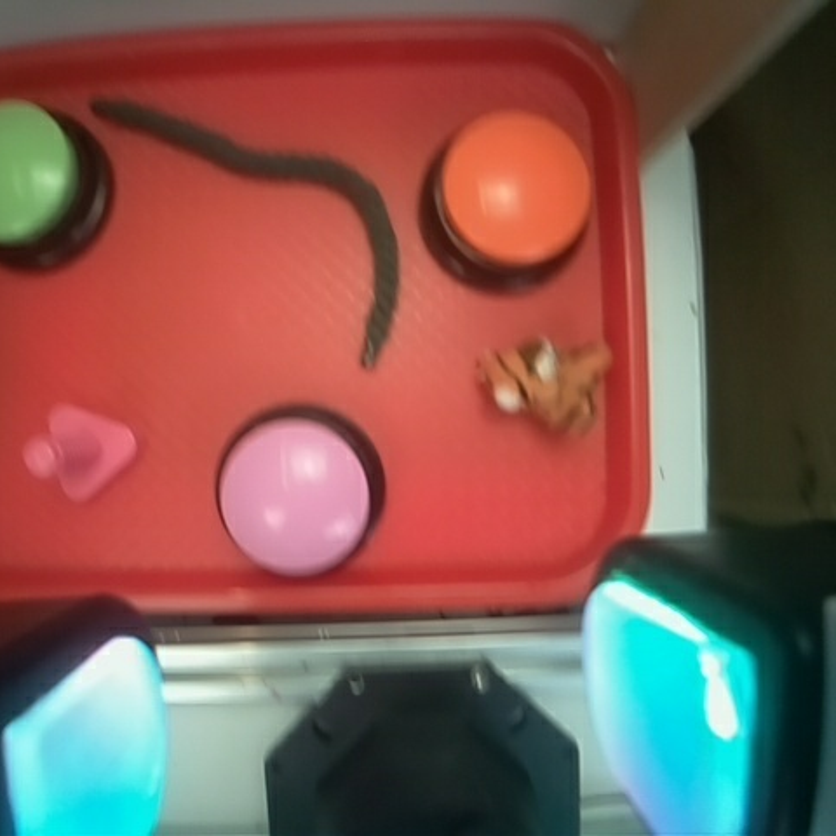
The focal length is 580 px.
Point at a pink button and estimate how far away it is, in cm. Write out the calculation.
Position in the image: (293, 493)
Edge pixels: (293, 417), (293, 575)
Size in the image = 575 - 417 = 158 px
Physical size ≈ 7.3 cm
Distance = focal length · physical size / size in the image = 580 · 7.3 / 158 = 26.8 cm
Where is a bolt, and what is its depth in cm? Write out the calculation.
Position in the image: (77, 455)
Edge pixels: (59, 483), (103, 416)
Size in the image = √((103 - 59)² + (483 - 416)²) = 80 px
Physical size ≈ 3.9 cm
Distance = focal length · physical size / size in the image = 580 · 3.9 / 80 = 28.3 cm
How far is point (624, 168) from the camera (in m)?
0.290
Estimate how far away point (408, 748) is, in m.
0.241
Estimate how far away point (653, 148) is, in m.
0.279
